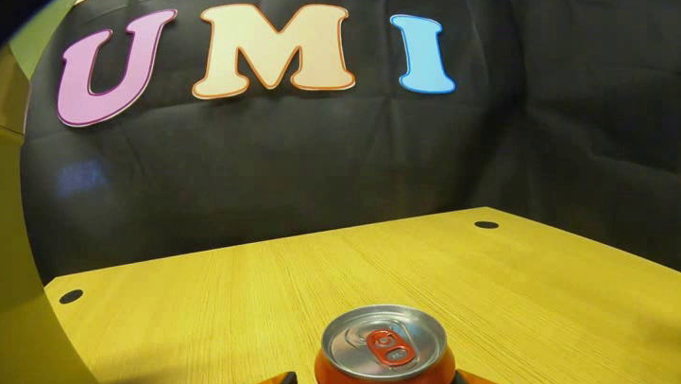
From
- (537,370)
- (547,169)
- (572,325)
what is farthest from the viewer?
(547,169)

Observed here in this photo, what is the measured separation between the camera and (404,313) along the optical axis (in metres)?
0.102

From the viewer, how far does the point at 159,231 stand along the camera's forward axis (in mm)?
533

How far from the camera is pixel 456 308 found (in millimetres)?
259

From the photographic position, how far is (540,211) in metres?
0.638

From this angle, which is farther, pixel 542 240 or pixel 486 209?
pixel 486 209

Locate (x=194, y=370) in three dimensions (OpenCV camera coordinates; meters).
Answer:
(-0.126, 0.153, 0.179)

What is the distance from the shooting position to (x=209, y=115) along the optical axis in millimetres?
545

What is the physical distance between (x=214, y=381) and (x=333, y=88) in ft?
1.978

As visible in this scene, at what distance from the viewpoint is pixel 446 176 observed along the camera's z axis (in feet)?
2.329

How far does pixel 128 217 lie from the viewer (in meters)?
0.507

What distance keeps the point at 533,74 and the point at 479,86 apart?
0.560 ft

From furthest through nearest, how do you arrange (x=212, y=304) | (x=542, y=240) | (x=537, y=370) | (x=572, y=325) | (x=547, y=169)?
1. (x=547, y=169)
2. (x=542, y=240)
3. (x=212, y=304)
4. (x=572, y=325)
5. (x=537, y=370)

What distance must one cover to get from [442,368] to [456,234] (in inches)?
19.02

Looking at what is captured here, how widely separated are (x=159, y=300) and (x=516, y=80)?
0.984 metres

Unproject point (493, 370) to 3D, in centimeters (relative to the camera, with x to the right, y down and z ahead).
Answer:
(10.8, 14.0, 15.5)

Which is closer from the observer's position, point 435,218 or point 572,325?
point 572,325

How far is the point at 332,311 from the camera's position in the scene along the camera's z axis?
275 millimetres

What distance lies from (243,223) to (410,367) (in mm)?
563

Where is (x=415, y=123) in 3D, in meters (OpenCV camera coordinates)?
(0.167, -0.186, 0.667)

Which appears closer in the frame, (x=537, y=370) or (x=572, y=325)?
(x=537, y=370)

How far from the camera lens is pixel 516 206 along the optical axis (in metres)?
0.728

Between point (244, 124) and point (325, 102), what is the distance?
17.1 cm
